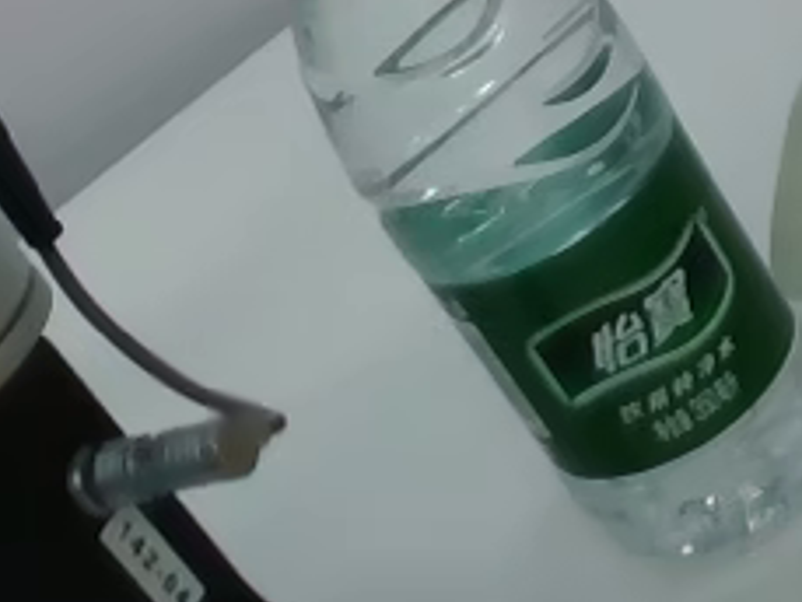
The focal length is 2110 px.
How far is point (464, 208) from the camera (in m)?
0.39
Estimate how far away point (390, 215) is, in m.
0.40
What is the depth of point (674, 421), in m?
0.41
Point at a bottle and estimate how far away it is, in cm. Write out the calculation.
Location: (544, 232)
Edge pixels: (379, 222), (643, 57)
Size in the image = √((643 - 379)² + (222 - 57)²) = 311 px
Actual size ≈ 5.8 cm
Depth = focal length · actual size / size in the image = 2110 · 5.8 / 311 = 39.4 cm
